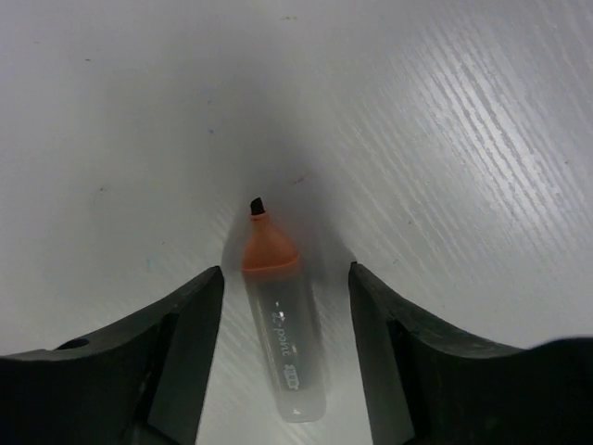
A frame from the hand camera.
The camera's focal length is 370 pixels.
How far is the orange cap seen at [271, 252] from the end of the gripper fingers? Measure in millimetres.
15 mm
